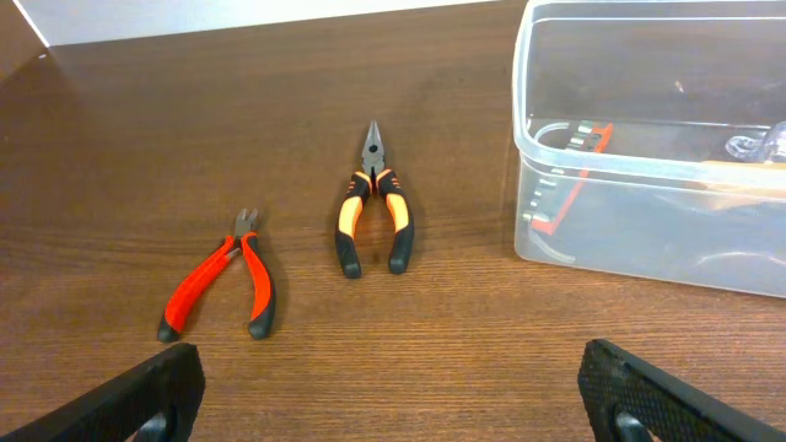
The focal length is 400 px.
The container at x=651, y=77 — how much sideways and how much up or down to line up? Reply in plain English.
Shift it 20.3cm to the right and 3.7cm up.

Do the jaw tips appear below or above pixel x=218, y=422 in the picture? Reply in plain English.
The jaw tips appear above pixel x=218, y=422 in the picture.

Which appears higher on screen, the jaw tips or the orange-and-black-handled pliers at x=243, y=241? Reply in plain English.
In the camera image, the orange-and-black-handled pliers at x=243, y=241 appears higher than the jaw tips.

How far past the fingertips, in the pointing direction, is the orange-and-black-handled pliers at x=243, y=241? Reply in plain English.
17.4cm from the fingertips.

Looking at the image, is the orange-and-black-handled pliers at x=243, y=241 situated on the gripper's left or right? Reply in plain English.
The orange-and-black-handled pliers at x=243, y=241? left.

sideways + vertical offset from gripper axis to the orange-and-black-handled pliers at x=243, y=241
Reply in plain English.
The gripper should go 10.5cm to the left and 6.3cm down.

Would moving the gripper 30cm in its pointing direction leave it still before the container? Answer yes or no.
No

